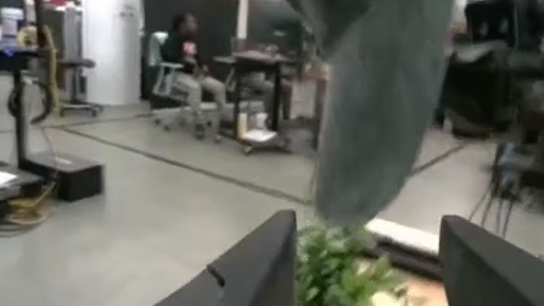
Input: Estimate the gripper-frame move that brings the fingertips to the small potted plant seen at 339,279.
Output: 0.4 centimeters left; 23.3 centimeters down; 31.2 centimeters forward
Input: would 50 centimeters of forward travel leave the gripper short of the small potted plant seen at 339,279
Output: no
